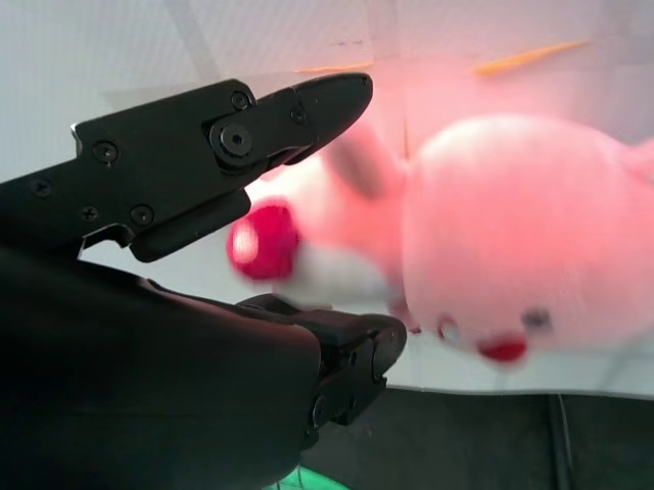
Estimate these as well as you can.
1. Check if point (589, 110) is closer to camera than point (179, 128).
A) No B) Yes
A)
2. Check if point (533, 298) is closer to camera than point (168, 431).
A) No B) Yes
A)
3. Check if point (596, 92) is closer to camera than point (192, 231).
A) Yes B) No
B)
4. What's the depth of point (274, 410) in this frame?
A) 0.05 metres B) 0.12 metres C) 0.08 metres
C)
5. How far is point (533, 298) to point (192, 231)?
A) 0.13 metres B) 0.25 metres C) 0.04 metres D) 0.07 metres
A)
